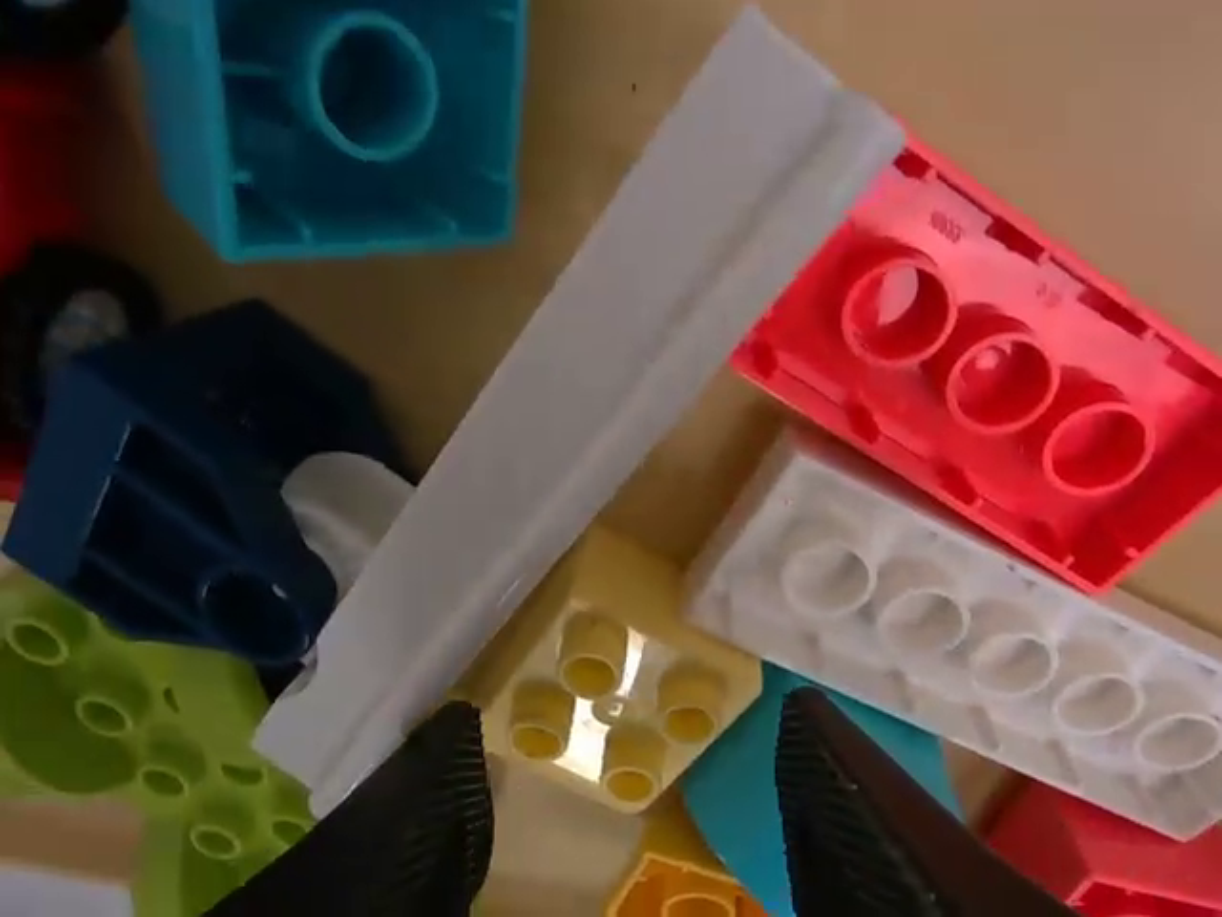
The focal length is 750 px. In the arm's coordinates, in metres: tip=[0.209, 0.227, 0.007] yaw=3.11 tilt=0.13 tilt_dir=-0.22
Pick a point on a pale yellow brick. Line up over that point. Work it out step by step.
Pale yellow brick: at (659, 698)
Going straight down, the gripper lands at: (643, 665)
Error right in the image ≈ 0.002 m
Error up in the image ≈ -0.006 m
Image right, in the arm's axes = (cos(yaw), sin(yaw)) = (cos(3.11), sin(3.11)) = (-1.000, 0.032)
Image up, in the arm's axes = (-sin(yaw), cos(yaw)) = (-0.032, -1.000)
Move = error right × image right + error up × image up = 0.002 × (-1.000, 0.032) + (-0.006) × (-0.032, -1.000) = (-0.002, 0.006) m
Target = tip + move = (0.209, 0.227) + (-0.002, 0.006) = (0.207, 0.233) m
Length of the move = √((-0.002)² + 0.006²) = 0.006 m
Lined up already (within 0.02 m)? 0.006 < 0.02, so yes
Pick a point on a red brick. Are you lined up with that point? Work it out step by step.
Red brick: at (1003, 373)
Going straight down, the gripper lands at: (643, 665)
Error right in the image ≈ 0.045 m
Error up in the image ≈ 0.042 m
Image right, in the arm's axes = (cos(yaw), sin(yaw)) = (cos(3.11), sin(3.11)) = (-1.000, 0.032)
Image up, in the arm's axes = (-sin(yaw), cos(yaw)) = (-0.032, -1.000)
Move = error right × image right + error up × image up = 0.045 × (-1.000, 0.032) + 0.042 × (-0.032, -1.000) = (-0.046, -0.041) m
Target = tip + move = (0.209, 0.227) + (-0.046, -0.041) = (0.163, 0.186) m
Length of the move = √((-0.046)² + (-0.041)²) = 0.062 m
Lined up (within 0.02 m)? 0.062 ≥ 0.02, so no
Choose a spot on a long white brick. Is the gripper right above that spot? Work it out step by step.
Long white brick: at (917, 619)
Going straight down, the gripper lands at: (643, 665)
Error right in the image ≈ 0.039 m
Error up in the image ≈ 0.005 m
Image right, in the arm's axes = (cos(yaw), sin(yaw)) = (cos(3.11), sin(3.11)) = (-1.000, 0.032)
Image up, in the arm's axes = (-sin(yaw), cos(yaw)) = (-0.032, -1.000)
Move = error right × image right + error up × image up = 0.039 × (-1.000, 0.032) + 0.005 × (-0.032, -1.000) = (-0.039, -0.004) m
Target = tip + move = (0.209, 0.227) + (-0.039, -0.004) = (0.170, 0.223) m
Length of the move = √((-0.039)² + (-0.004)²) = 0.039 m
Lined up (within 0.02 m)? 0.039 ≥ 0.02, so no
